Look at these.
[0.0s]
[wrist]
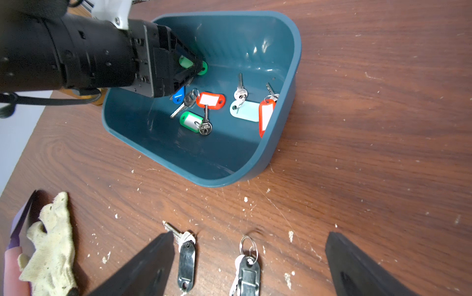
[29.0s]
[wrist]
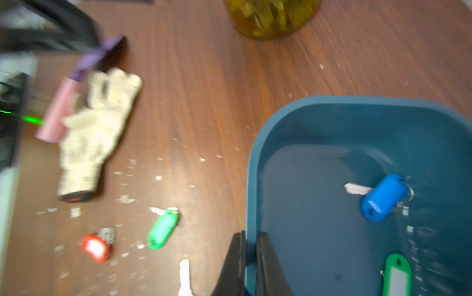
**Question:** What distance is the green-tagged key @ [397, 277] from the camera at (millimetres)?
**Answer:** 138 mm

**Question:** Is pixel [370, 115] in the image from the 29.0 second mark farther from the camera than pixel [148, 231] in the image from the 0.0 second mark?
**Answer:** No

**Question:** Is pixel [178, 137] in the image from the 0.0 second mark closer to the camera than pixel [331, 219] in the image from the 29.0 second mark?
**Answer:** No

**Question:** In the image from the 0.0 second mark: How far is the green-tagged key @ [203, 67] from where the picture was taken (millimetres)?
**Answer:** 268 mm

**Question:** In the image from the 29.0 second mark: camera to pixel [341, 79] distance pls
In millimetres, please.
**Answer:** 208 mm

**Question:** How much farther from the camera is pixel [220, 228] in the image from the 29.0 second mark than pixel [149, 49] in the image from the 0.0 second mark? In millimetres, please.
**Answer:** 26 mm

